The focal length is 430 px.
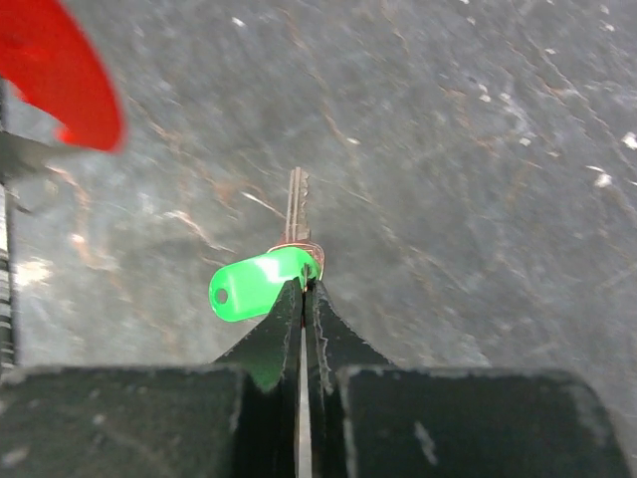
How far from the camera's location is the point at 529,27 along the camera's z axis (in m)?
0.236

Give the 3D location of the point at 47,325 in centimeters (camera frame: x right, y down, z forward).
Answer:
(-15.5, 4.9, 24.0)

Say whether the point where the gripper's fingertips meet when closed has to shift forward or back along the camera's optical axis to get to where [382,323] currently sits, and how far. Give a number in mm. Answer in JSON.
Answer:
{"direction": "forward", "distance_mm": 70}

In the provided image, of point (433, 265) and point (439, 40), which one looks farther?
point (439, 40)

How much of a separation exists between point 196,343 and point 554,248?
0.190 m

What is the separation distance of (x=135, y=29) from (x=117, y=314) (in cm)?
17.6

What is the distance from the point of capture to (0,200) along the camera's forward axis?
0.258 meters

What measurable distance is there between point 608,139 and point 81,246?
0.293 metres

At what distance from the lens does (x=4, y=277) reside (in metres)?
0.249

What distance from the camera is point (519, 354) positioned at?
0.209 metres

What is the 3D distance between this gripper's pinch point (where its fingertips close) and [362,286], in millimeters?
79

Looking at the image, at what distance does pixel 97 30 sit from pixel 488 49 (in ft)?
0.784

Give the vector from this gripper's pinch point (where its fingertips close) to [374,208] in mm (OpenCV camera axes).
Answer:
(35, -33, 80)

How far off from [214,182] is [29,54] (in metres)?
0.138

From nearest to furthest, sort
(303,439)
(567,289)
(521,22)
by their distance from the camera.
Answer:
(303,439) < (567,289) < (521,22)

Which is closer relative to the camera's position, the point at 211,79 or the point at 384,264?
the point at 384,264

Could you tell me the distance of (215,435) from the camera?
3.0cm

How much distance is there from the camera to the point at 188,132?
0.821ft

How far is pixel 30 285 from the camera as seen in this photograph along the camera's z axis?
24.6 centimetres

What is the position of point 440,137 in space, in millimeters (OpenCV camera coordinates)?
(65, -54, 232)

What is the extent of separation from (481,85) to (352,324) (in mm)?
146

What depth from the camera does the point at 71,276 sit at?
24.4 centimetres

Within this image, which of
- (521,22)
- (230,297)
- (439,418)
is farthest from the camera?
(521,22)

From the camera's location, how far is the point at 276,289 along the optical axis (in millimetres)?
156

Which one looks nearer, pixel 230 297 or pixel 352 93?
pixel 230 297

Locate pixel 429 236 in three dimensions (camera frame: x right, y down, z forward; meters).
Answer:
(0.057, -0.001, 0.224)

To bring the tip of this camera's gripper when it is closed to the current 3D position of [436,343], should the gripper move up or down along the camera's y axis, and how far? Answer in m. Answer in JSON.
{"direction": "down", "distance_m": 0.034}
